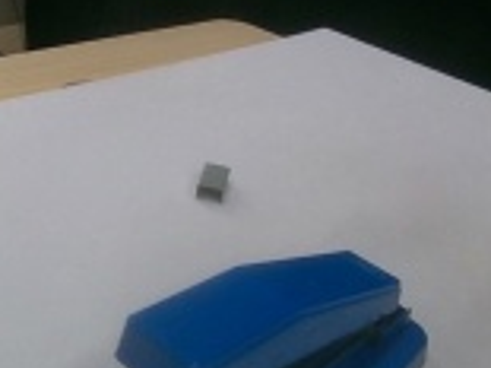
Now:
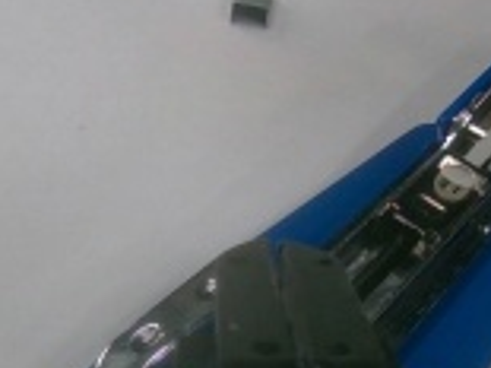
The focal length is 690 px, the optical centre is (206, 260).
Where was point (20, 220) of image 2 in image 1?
[38, 326]
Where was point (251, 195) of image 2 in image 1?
hidden
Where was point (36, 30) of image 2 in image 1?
[54, 197]
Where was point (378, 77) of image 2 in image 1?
[300, 244]
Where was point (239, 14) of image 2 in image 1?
[202, 193]
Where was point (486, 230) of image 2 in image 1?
[349, 345]
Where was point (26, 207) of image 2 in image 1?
[42, 318]
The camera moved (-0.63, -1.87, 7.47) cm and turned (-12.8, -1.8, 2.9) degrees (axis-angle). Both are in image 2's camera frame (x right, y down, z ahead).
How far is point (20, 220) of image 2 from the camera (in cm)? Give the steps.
Match in image 1: (38, 326)
Lens distortion: small
Without the rotation = (38, 326) rotated by (12.8, 1.8, -2.9) degrees = (60, 179)
Disparity in y = 179 - 220 = -41 px
Pixels from centre = 179 - 260 = -81 px
Depth = (focal length * move down - pixels from centre * move ahead) / disparity = (690 * (-1.87) - (-81) * 7.47) / (-41) = (-1290.3 - (-605.07)) / (-41) = -685.23 / (-41) = 16.7 cm
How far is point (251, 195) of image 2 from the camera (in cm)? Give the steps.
Match in image 1: hidden, so can't triangulate
Estimated depth: about 17.9 cm
